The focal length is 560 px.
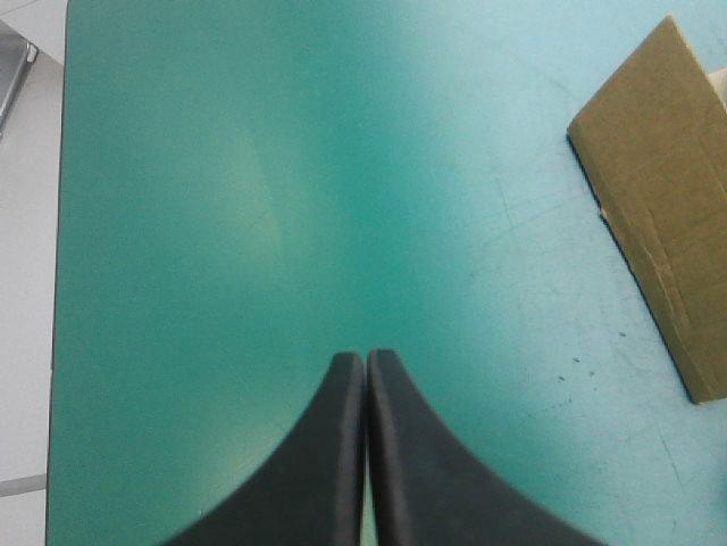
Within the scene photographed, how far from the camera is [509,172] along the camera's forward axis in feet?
1.20

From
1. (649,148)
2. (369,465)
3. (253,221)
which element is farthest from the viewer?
(253,221)

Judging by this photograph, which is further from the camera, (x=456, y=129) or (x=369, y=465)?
(x=456, y=129)

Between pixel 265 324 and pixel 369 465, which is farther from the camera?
pixel 265 324

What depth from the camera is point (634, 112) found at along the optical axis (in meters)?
0.30

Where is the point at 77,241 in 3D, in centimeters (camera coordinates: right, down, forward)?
(-22.5, -0.3, 45.3)

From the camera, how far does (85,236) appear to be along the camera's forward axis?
45.3 centimetres

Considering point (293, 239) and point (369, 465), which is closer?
point (369, 465)

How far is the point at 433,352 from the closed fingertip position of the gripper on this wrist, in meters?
0.23

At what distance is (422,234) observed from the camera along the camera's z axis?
37.1cm

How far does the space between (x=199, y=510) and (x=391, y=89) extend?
1.026 feet

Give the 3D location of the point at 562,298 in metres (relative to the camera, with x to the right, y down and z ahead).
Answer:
(0.121, 0.032, 0.335)

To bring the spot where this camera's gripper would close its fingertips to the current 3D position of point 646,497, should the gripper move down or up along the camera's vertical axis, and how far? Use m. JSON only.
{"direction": "down", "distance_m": 0.100}

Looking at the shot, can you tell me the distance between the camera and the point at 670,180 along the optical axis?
28.5 centimetres

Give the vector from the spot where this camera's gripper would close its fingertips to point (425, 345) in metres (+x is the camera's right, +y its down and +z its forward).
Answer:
(0.040, 0.031, 0.230)

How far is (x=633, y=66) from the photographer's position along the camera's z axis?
0.29 metres

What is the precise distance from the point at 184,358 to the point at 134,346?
0.04 metres

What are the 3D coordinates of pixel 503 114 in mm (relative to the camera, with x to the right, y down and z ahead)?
(97, -88, 378)

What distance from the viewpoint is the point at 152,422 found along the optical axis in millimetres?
389

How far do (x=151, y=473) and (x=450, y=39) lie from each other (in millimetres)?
365

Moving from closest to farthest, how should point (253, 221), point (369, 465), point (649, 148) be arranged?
point (369, 465) < point (649, 148) < point (253, 221)

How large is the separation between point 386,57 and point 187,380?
0.894 ft

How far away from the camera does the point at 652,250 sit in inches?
12.14

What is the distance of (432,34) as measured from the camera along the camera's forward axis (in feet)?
1.35

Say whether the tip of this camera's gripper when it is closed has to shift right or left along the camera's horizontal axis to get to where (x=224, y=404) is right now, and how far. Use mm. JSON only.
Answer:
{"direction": "left", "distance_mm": 92}

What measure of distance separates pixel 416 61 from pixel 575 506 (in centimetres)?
30.2

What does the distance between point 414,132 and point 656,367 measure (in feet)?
0.69
